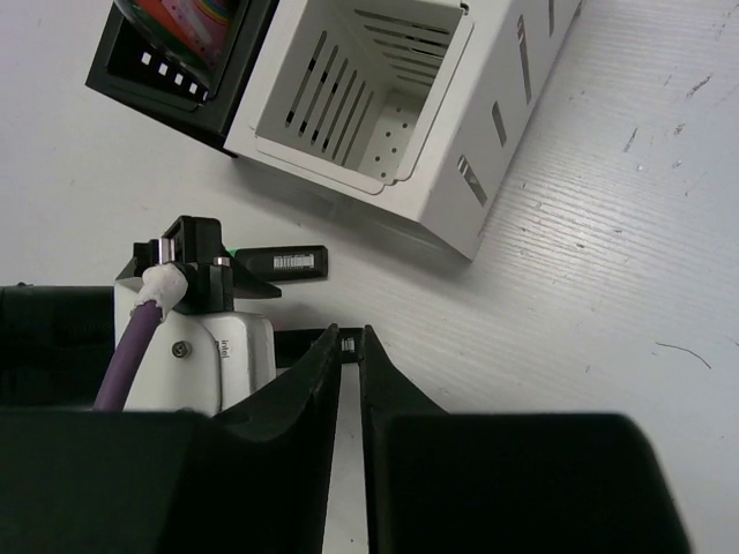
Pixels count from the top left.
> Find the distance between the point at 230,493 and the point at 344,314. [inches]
11.5 inches
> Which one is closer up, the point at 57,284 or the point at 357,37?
the point at 357,37
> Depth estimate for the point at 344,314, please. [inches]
12.9 inches
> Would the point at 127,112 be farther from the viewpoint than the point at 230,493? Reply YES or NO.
YES
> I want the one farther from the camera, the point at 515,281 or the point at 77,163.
the point at 77,163
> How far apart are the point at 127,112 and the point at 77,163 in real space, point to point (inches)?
3.0 inches
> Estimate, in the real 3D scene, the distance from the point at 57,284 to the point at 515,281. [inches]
17.0 inches
